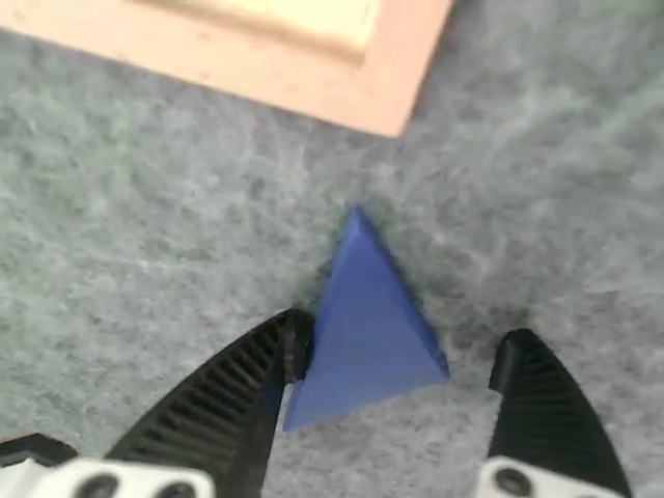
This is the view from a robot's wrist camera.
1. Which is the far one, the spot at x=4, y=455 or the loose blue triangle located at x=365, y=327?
I'd go with the spot at x=4, y=455.
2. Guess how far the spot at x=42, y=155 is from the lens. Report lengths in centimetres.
Close to 10 cm.
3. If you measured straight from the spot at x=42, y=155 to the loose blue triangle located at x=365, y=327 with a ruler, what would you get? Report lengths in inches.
3 in or so.
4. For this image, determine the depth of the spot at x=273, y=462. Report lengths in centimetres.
It's 15 cm away.
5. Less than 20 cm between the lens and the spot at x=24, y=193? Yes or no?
yes
